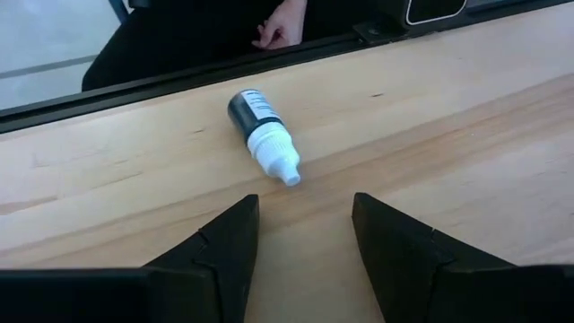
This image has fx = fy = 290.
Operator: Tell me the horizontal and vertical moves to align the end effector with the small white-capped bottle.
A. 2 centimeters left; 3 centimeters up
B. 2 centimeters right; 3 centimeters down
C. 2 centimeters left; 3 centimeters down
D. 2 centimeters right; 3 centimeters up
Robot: A.
